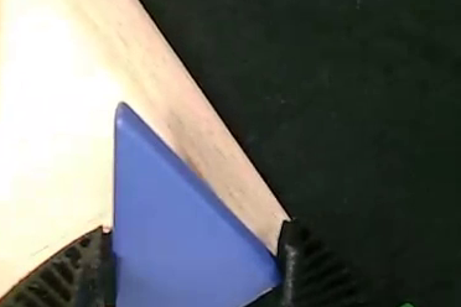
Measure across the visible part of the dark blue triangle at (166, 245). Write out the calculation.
Real size ~ 3.5 cm
Endpoints: (112, 245), (264, 245)
Apparent size = 264 - 112 = 152 px
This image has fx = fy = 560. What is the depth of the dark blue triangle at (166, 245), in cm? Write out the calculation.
Depth = focal length * real size / apparent size = 560 * 3.5 / 152 = 12.9 cm
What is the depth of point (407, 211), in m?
0.15
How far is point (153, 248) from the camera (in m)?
0.13
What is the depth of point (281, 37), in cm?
13.0
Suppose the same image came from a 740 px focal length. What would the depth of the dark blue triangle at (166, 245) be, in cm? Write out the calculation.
Depth = focal length * real size / apparent size = 740 * 3.5 / 152 = 17.0 cm
